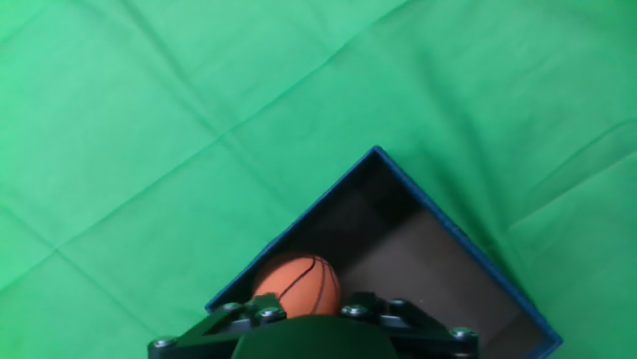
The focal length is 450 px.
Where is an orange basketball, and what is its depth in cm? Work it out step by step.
Pixel: (300, 278)
Opposite edges: (255, 289), (338, 283)
Apparent span = √((338 - 255)² + (289 - 283)²) = 83 px
Physical span ≈ 5.4 cm
Distance = focal length × physical span / apparent span = 450 × 5.4 / 83 = 29.3 cm
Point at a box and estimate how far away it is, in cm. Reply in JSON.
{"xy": [401, 254], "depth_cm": 33.0}
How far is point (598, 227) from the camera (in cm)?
31.2
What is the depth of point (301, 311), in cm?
28.1
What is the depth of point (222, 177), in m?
0.361
